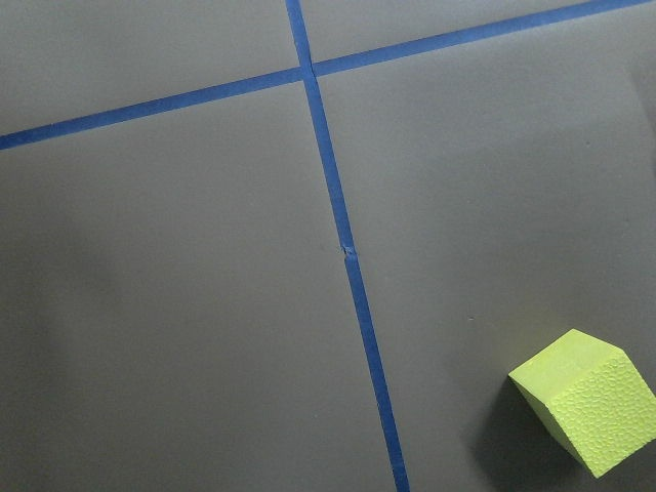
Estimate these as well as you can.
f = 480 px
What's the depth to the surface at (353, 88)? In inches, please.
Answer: 13.6 inches
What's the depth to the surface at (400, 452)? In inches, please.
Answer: 14.0 inches
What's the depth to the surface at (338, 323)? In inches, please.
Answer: 13.8 inches
